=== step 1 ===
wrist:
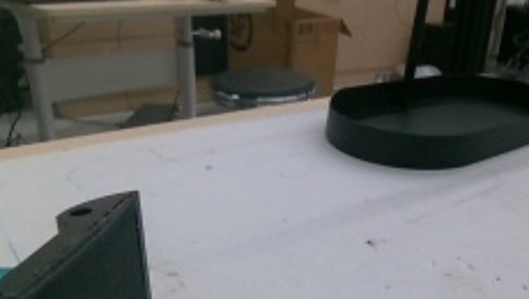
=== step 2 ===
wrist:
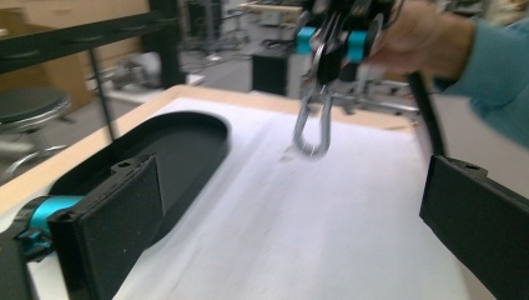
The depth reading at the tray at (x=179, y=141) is 1.5 ft.
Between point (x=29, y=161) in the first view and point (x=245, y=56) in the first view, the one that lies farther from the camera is point (x=245, y=56) in the first view.
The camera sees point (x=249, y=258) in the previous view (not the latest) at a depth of 0.9 ft.
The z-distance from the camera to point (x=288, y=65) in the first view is 7.6 ft.
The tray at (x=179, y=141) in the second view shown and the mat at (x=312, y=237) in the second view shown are 0.9 ft apart.
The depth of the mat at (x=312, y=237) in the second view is 1.0 ft.
